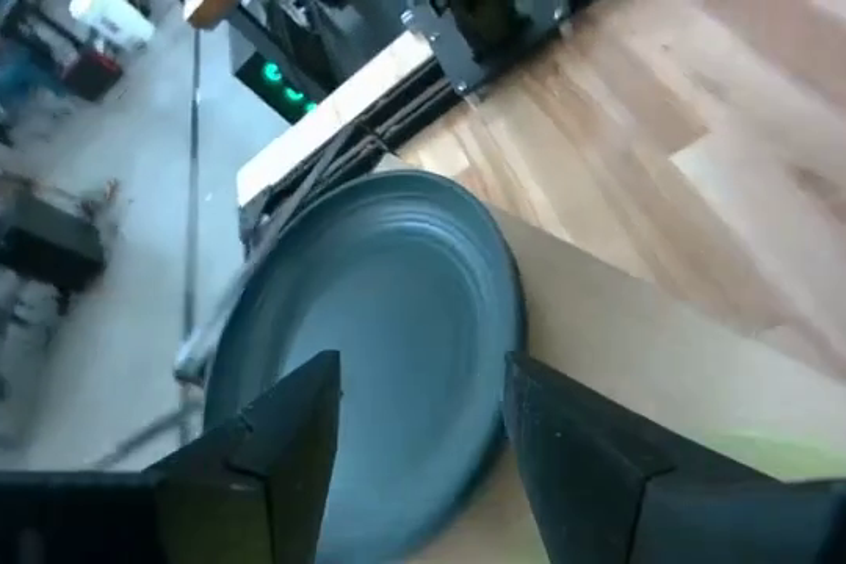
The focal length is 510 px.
Input: To get my fingers lined up with the dark grey plate at pixel column 384, row 284, which way and how far do I move sideways (cm)? No need to be exact. Spell it out.
Output: left: one centimetre
Input: what is distance of the dark grey plate at pixel column 384, row 284 to the camera
I need it in cm. No need to be exact. Spell it out.
Output: twenty-six centimetres
